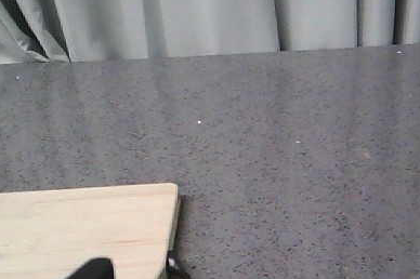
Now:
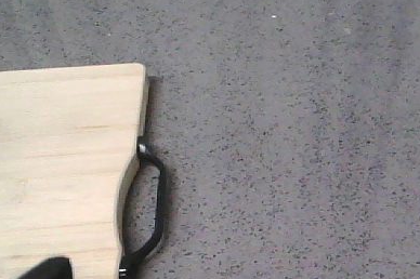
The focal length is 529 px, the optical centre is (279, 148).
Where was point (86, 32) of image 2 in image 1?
[124, 156]
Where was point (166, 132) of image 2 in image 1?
[194, 247]
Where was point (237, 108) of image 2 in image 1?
[263, 225]
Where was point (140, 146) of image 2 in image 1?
[169, 260]
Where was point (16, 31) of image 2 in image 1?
[61, 155]
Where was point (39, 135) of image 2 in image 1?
[75, 249]
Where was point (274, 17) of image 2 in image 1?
[298, 143]
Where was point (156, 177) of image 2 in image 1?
out of view
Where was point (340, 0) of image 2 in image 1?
[359, 128]
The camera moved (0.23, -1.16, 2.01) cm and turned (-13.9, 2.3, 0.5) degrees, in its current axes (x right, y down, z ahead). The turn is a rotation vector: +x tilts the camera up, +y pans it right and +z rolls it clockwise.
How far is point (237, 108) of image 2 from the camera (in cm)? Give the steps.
Same point in image 1: (263, 225)
Lens distortion: small
With the camera's turn undone = (263, 225) rotated by (13.9, -2.3, -0.5) degrees = (242, 96)
Parallax in y = 96 - 108 = -12 px
Pixels from centre = 96 - 148 = -52 px
Depth = (focal length * move down - pixels from centre * move ahead) / parallax = (529 * (-1.16) - (-52) * 2.01) / (-12) = (-613.64 - (-104.52)) / (-12) = -509.12 / (-12) = 42.4 cm
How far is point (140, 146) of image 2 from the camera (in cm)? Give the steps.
Same point in image 1: (169, 260)
Lens distortion: small
With the camera's turn undone = (169, 260) rotated by (13.9, -2.3, -0.5) degrees = (150, 131)
Parallax in y = 131 - 146 = -15 px
Pixels from centre = 131 - 148 = -17 px
Depth = (focal length * move down - pixels from centre * move ahead) / parallax = (529 * (-1.16) - (-17) * 2.01) / (-15) = (-613.64 - (-34.17)) / (-15) = -579.47 / (-15) = 38.6 cm
